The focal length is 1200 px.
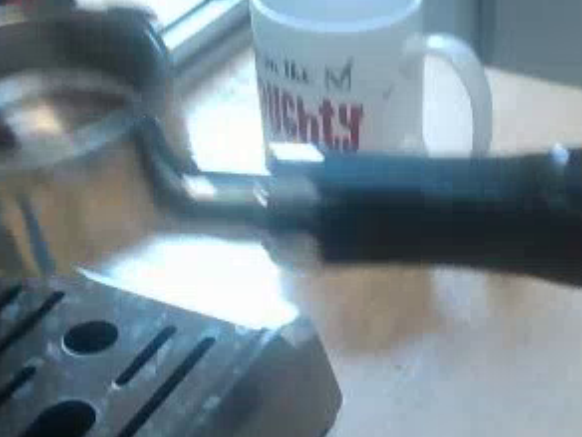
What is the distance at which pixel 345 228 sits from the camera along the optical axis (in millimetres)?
256

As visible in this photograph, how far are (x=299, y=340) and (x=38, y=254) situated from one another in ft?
0.595

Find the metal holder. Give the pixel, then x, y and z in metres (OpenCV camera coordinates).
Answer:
[32,146], at (-0.052, -0.014, 0.259)

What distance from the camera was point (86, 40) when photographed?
279 millimetres

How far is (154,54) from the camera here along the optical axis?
0.894 ft

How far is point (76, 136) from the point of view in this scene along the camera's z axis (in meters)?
0.256

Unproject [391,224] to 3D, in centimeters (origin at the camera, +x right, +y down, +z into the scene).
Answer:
(2.1, 0.1, 25.5)

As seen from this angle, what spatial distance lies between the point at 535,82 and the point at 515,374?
9.66 inches

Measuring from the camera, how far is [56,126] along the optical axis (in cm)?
26.9

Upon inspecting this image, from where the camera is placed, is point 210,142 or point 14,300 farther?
point 210,142

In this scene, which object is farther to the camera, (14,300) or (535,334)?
(535,334)

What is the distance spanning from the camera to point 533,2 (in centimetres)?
141.4

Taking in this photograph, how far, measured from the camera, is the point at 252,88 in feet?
2.269

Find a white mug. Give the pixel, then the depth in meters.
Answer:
(341, 56), 0.544 meters

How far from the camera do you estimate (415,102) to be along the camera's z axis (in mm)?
575

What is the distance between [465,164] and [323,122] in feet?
1.011

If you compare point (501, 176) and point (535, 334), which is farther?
point (535, 334)

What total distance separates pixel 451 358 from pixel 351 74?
14.0 cm

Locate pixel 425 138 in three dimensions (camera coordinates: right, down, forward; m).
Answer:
(0.071, -0.043, 0.640)
